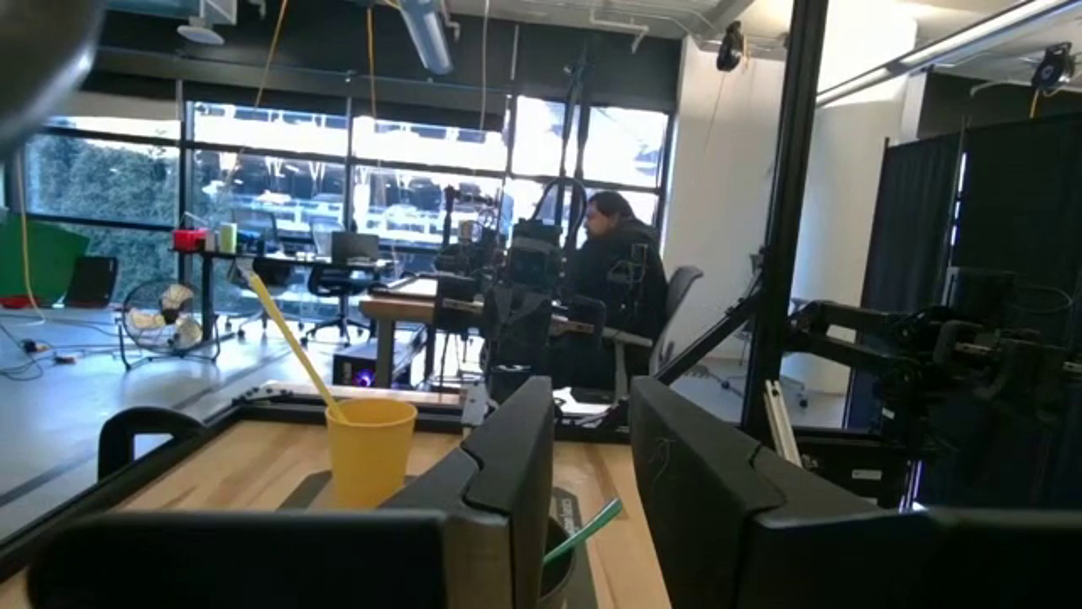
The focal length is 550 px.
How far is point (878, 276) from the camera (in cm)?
284.3
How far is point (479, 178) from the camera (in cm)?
446.7
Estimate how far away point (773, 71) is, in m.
4.24
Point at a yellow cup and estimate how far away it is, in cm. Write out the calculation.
Pixel: (369, 438)
Edges: (330, 454), (408, 454)
Size in pixels = 408 − 330 = 78 px
Physical size ≈ 6.8 cm
Depth = focal length × physical size ÷ size in pixels = 550 × 6.8 ÷ 78 = 47.9 cm
